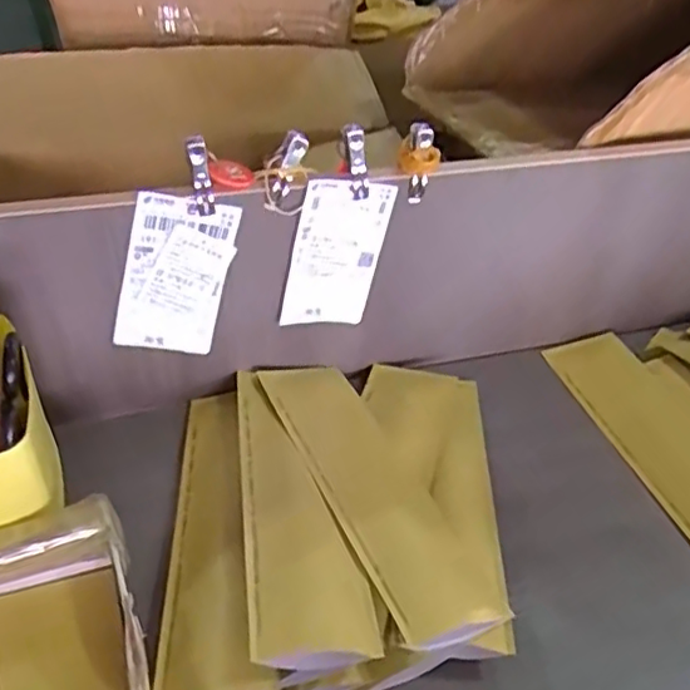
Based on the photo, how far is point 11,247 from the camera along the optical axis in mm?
491

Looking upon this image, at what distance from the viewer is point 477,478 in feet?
1.802

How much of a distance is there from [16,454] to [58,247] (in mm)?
155

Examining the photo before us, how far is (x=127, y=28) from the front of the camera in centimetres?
106.9

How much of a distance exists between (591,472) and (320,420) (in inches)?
8.83

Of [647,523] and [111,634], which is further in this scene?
[647,523]

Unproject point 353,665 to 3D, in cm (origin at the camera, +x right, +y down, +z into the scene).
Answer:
(0.5, 19.0, 41.9)

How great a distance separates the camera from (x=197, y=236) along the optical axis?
0.529 metres

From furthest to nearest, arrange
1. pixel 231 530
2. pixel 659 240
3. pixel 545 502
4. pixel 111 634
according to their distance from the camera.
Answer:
pixel 659 240
pixel 545 502
pixel 231 530
pixel 111 634

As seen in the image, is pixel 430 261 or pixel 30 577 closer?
pixel 30 577

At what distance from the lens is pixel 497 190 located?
1.856 feet

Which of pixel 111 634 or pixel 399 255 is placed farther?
pixel 399 255

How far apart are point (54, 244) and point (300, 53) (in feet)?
1.928

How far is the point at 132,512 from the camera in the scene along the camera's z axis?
1.747 feet

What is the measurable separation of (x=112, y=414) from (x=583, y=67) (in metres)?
0.788

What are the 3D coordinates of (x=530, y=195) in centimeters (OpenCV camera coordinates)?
(15.0, -12.1, 57.1)

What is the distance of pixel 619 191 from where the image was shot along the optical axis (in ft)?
1.948

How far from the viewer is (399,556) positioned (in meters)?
0.472

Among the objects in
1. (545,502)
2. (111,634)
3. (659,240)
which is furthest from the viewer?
(659,240)

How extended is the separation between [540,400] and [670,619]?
21.6 cm

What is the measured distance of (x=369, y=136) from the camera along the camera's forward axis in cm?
93.0

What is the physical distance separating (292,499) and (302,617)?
0.098 metres

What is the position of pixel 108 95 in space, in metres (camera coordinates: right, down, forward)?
(-0.254, -0.267, 0.757)
